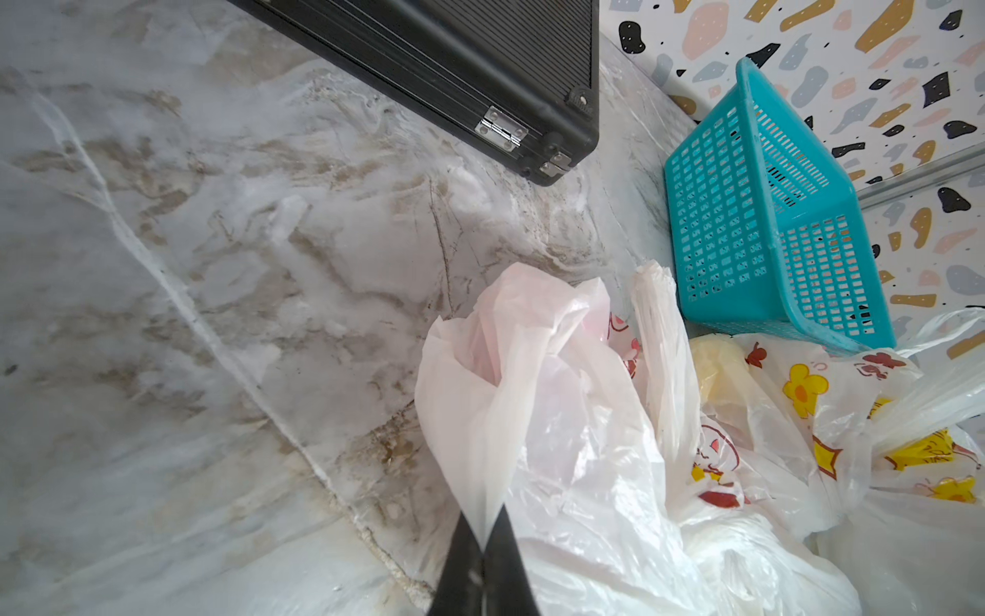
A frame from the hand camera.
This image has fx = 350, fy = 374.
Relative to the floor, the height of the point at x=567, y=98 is 6.1 cm.
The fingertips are 10.8 cm off the floor.
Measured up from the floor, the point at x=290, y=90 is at 0.0 cm.
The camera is 19.7 cm above the floor.
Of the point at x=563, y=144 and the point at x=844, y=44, the point at x=844, y=44 is higher.
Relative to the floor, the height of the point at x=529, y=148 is 2.8 cm.
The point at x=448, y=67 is 4.3 cm above the floor.
